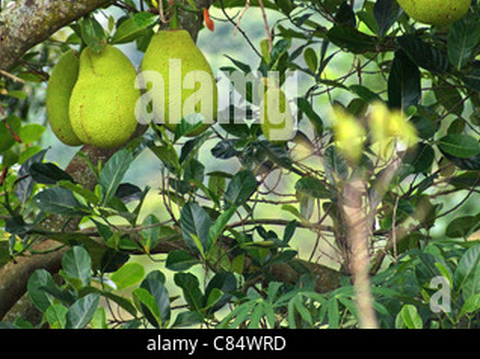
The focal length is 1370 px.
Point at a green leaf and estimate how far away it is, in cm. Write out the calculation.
Pixel: (403, 82)
Edges: (402, 50), (403, 109)
Apparent span = √((403 - 402)² + (109 - 50)²) = 59 px
Physical span ≈ 15.6 cm
Distance from the camera = focal length × physical span / apparent span = 1370 × 15.6 / 59 = 362.2 cm
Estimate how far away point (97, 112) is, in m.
3.55
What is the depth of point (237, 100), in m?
3.95
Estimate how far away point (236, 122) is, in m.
3.87
